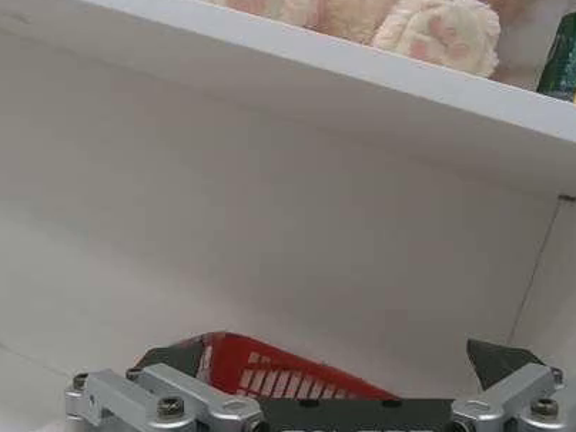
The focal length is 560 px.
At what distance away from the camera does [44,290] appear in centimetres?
60.9

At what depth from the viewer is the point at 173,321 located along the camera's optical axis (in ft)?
1.873

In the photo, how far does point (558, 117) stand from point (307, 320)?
330 mm

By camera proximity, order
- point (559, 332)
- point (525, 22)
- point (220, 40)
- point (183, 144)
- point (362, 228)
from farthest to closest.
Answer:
point (183, 144), point (362, 228), point (525, 22), point (559, 332), point (220, 40)

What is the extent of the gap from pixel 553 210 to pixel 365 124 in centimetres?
19.9

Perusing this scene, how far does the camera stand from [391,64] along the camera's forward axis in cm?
28.5

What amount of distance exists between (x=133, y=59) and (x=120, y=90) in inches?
3.93

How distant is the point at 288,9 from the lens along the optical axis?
0.342 metres

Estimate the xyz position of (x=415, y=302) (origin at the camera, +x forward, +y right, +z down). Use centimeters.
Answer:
(51.3, 11.9, 8.1)

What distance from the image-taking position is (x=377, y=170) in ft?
1.725

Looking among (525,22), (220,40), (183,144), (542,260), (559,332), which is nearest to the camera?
(220,40)

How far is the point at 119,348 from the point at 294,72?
1.258ft

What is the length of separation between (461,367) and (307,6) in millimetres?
342

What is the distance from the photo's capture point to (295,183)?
545mm

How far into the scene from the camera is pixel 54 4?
14.76 inches

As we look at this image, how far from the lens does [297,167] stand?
1.788 feet

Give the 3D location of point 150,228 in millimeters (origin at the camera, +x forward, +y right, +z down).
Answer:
(581, -141, 13)

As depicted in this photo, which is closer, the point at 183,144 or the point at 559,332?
the point at 559,332

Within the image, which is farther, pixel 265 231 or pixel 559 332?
pixel 265 231

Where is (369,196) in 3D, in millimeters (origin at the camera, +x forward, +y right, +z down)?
(527, 78, -19)

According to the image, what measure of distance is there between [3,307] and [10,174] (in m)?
0.146

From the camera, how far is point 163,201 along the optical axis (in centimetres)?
57.8

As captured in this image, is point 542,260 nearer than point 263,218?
Yes
